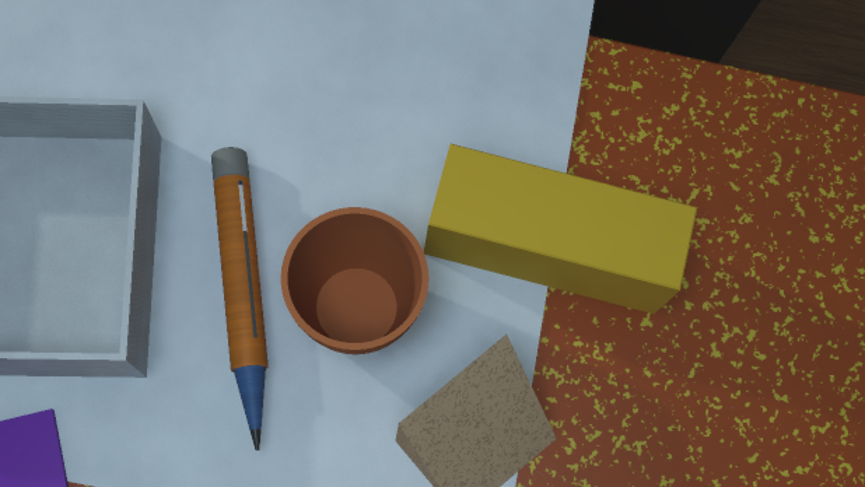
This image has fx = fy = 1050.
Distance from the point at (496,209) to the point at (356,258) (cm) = 7.4
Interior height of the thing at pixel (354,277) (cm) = 5.4
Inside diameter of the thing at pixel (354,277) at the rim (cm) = 5.9
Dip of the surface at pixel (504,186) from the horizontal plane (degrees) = 0
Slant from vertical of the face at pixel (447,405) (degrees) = 38
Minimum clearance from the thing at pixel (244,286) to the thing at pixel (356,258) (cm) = 2.0
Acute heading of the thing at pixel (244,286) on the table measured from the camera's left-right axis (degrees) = 82
